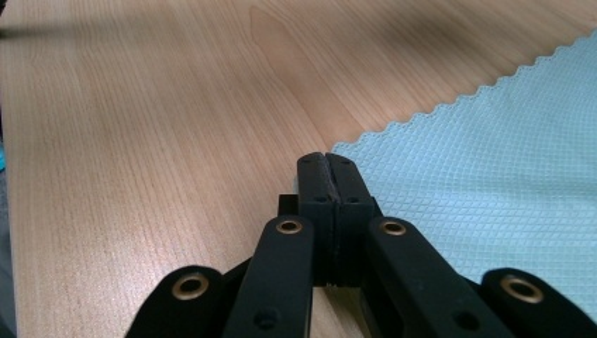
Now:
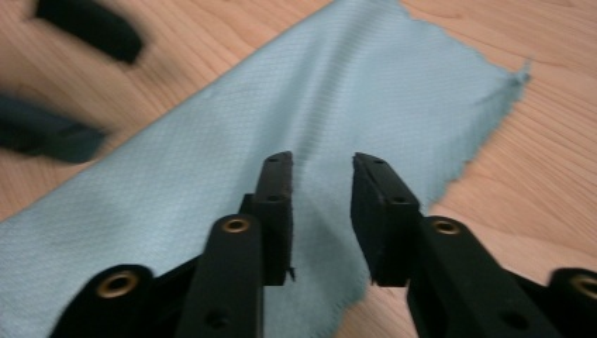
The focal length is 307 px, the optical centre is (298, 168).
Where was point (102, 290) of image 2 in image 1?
on the gripper
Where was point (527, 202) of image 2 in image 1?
out of view
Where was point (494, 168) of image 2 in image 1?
out of view
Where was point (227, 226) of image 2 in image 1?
on the gripper
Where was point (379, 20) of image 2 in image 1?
out of view
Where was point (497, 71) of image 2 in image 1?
out of view
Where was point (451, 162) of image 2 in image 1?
out of view
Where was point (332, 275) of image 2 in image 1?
out of view
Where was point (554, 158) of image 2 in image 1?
out of view
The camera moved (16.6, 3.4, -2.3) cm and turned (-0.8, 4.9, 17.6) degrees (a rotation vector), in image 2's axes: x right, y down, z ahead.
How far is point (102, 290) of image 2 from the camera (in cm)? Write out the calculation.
Same point in image 1: it moves with the camera, so can't triangulate
Depth ≈ 5.6 cm
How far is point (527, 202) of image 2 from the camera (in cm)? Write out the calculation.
Same point in image 1: out of view, so can't triangulate
Depth ≈ 13.0 cm
